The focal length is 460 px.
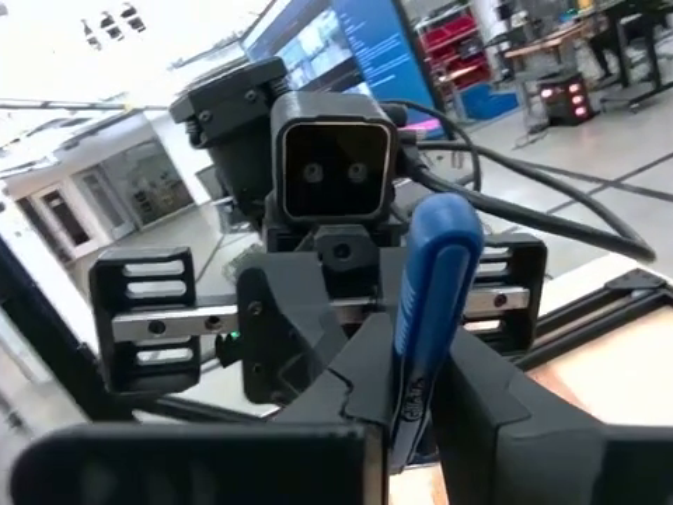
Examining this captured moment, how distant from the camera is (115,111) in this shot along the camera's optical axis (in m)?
5.086

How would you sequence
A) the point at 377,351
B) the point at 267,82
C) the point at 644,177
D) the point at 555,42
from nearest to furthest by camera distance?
1. the point at 377,351
2. the point at 267,82
3. the point at 644,177
4. the point at 555,42

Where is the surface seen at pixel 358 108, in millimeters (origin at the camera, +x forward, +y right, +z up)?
(194, 10, 61)

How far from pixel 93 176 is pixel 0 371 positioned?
7.452 feet

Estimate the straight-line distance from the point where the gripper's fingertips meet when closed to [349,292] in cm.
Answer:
8.6

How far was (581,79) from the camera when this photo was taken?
4.471 m

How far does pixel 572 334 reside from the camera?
24.13 inches

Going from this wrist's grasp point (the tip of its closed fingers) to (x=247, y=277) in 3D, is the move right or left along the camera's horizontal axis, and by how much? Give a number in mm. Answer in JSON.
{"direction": "left", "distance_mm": 49}

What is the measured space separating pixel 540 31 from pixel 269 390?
572.8cm

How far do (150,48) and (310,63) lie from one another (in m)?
4.665

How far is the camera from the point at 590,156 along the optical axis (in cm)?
371.5

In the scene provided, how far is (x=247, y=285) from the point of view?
0.164 metres

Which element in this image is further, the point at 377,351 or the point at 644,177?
the point at 644,177

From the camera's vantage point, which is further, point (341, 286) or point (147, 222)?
point (147, 222)

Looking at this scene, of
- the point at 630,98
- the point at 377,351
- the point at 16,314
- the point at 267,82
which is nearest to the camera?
the point at 377,351

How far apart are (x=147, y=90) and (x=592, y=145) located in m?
4.557

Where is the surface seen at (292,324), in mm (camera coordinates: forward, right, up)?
(148, -14, -23)

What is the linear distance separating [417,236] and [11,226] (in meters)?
5.237

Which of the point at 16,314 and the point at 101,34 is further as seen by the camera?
the point at 101,34

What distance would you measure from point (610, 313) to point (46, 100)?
550.7cm

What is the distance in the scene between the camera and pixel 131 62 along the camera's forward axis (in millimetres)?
4978

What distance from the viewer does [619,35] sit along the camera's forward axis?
4.275 metres

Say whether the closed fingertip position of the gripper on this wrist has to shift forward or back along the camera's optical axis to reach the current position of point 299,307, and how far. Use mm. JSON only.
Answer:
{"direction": "forward", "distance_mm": 46}

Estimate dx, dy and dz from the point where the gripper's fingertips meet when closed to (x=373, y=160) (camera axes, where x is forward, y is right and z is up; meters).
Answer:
(0.087, -0.002, 0.058)

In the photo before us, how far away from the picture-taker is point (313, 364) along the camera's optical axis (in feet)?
0.449

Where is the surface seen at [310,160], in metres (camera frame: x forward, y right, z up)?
(0.190, -0.010, 0.038)

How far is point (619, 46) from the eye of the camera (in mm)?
4316
